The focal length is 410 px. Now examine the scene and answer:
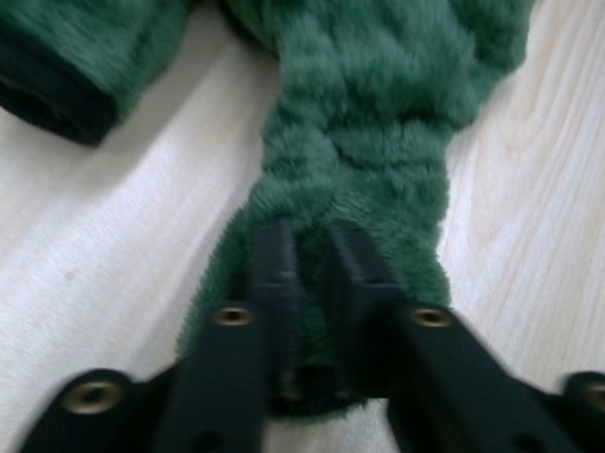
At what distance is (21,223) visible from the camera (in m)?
0.109

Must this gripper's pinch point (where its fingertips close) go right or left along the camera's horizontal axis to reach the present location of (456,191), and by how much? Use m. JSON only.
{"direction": "right", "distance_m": 0.050}

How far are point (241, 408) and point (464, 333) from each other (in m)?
0.036

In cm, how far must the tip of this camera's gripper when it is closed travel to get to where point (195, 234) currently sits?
3.2

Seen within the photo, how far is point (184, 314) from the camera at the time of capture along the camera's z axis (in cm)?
11.0

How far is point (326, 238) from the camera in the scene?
0.090m

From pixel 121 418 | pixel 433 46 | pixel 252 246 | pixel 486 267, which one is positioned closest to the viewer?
pixel 121 418

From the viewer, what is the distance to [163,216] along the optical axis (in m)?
0.117

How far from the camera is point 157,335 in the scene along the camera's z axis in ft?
0.352

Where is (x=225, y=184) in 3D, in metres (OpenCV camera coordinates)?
(-0.024, -0.013, 0.124)

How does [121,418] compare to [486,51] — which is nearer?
[121,418]

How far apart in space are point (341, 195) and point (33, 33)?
0.263 ft

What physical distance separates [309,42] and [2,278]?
10.1 centimetres

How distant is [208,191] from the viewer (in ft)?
0.401

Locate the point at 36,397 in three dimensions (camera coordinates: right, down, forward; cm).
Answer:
(-6.7, 4.3, 9.7)

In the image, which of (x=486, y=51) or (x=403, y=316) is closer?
(x=403, y=316)

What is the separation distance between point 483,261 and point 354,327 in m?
0.076

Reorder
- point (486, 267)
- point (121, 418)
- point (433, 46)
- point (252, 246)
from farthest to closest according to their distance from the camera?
point (486, 267) → point (433, 46) → point (252, 246) → point (121, 418)

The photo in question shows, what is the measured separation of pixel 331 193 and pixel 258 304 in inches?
1.49

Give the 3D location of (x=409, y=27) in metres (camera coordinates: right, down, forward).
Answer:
(0.026, -0.049, 0.103)

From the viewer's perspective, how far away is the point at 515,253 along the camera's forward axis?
0.137m

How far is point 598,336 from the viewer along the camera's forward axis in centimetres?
13.3

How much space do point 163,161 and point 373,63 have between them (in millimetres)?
66

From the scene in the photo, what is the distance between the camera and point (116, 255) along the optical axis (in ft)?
0.365

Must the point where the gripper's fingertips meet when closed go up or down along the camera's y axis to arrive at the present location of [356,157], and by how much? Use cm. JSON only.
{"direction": "up", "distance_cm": 2.4}

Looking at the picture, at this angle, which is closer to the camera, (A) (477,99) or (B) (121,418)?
(B) (121,418)

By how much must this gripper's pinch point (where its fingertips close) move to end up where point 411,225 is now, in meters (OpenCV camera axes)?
(0.025, -0.008, -0.013)
